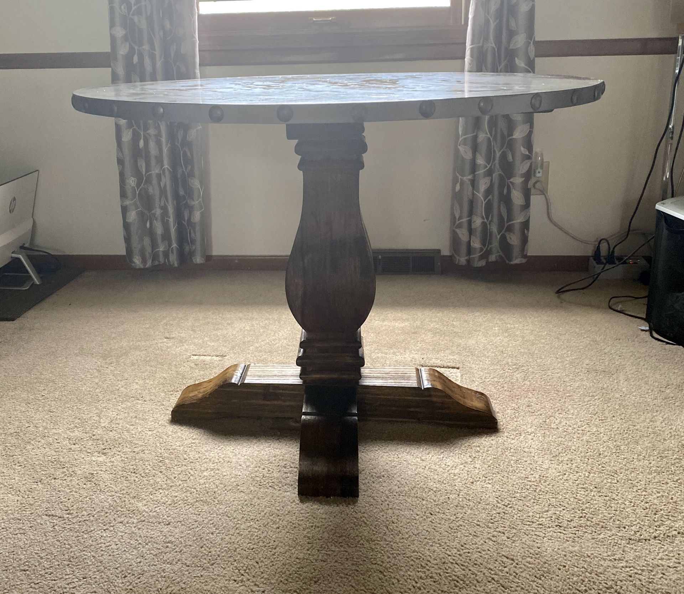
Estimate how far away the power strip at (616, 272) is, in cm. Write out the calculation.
Opposite edges: (588, 268), (648, 268)
Actual size ≈ 24.5 cm
Size in pixels = 648 − 588 = 60 px
Focal length ≈ 650 px
Distance = focal length × actual size / size in pixels = 650 × 24.5 / 60 = 265.4 cm
